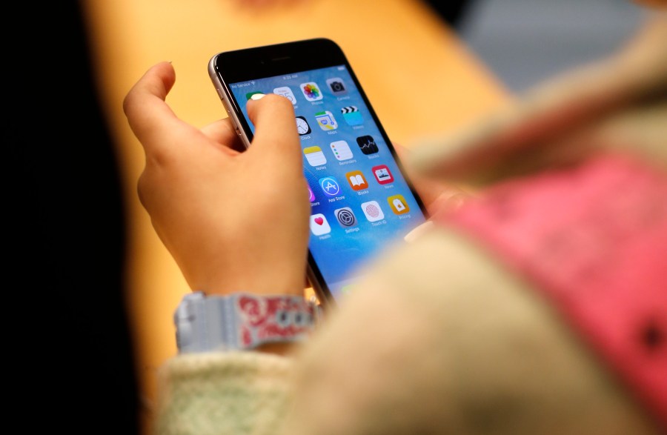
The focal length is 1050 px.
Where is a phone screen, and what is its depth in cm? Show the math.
Position in the image: (341, 172)
Endpoints: (305, 70), (370, 258)
Apparent size = √((370 − 305)² + (258 − 70)²) = 199 px
True size ≈ 9.5 cm
Distance = focal length × true size ÷ apparent size = 1050 × 9.5 ÷ 199 = 50.1 cm
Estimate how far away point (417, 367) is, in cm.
27.0
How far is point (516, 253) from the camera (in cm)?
27.0
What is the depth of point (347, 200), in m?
0.49
